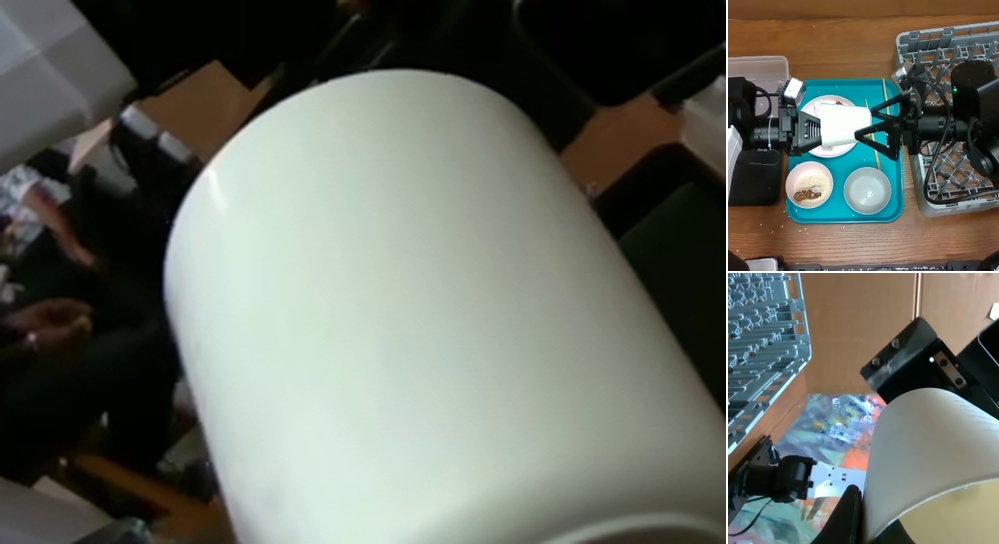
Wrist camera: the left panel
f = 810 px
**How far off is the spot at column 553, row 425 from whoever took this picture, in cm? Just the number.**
8.3

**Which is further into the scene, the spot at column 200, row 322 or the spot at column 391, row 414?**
spot at column 200, row 322

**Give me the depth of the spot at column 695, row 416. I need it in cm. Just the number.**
8.8

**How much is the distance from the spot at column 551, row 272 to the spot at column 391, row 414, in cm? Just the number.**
2.7

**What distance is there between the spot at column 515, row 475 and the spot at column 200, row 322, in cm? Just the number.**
5.3

